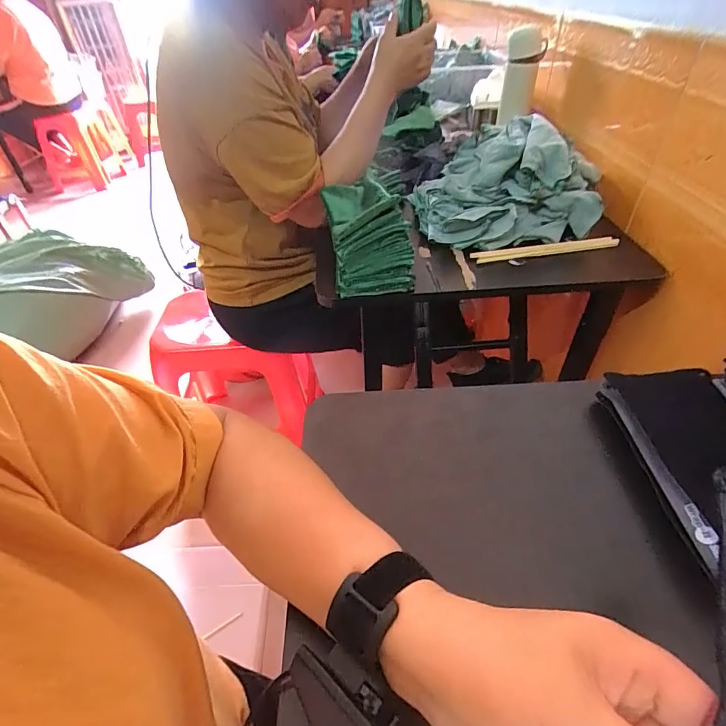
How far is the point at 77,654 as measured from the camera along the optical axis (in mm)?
192

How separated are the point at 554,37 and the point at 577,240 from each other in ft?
1.805

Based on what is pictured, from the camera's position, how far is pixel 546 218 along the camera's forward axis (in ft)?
2.098

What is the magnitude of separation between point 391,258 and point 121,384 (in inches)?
14.72

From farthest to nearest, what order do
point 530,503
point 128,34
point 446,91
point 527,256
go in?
point 128,34, point 446,91, point 527,256, point 530,503

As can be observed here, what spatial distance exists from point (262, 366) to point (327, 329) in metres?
0.216

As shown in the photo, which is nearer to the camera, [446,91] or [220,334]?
[220,334]

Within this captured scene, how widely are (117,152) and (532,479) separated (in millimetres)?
2803

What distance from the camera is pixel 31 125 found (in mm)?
2075

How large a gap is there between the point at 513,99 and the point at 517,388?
0.772m

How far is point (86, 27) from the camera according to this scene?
2076 mm

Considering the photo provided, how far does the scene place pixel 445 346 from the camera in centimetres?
73.9

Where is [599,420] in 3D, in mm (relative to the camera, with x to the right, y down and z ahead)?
(220, 53, 398)

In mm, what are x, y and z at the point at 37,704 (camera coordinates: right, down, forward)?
(-131, 137, 173)

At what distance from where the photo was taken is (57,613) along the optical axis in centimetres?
19.1

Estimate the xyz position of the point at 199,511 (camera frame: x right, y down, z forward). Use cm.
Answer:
(-11.7, 10.7, 30.8)

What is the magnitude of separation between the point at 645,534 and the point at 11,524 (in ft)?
1.329

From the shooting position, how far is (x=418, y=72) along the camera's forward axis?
0.655 meters

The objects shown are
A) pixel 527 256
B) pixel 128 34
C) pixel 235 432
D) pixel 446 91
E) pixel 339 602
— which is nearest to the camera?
pixel 339 602

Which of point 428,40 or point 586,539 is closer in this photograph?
point 586,539

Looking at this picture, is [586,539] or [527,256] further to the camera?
[527,256]

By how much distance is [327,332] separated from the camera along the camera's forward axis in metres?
0.855

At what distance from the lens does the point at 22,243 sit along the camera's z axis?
1410mm
